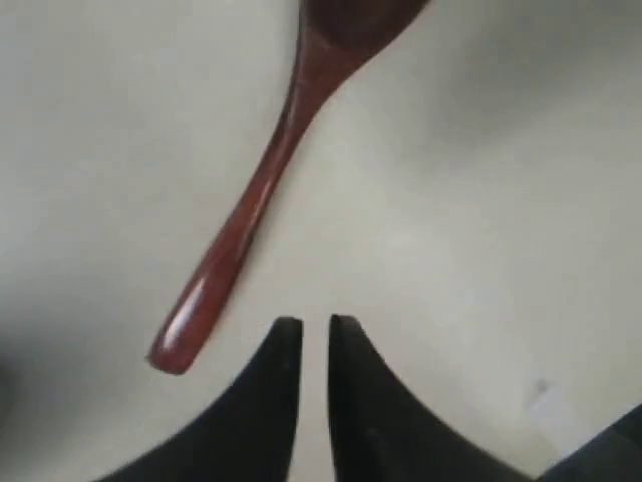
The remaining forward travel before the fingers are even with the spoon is 0.061m.
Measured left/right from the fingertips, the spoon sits 0.008m to the right.
